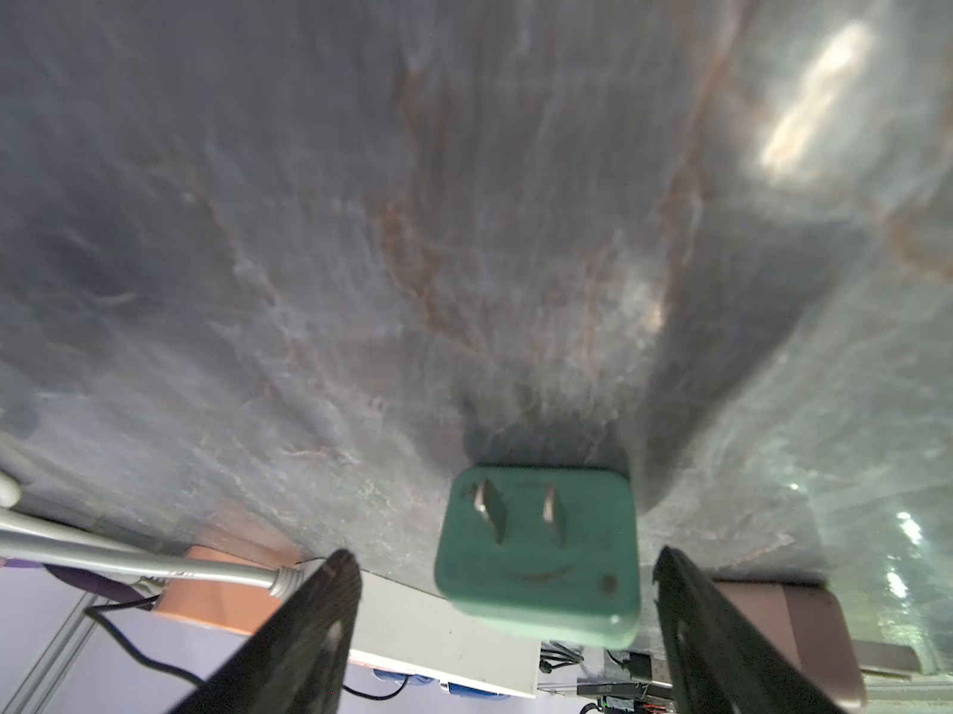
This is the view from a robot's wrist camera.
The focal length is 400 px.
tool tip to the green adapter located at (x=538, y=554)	2 centimetres
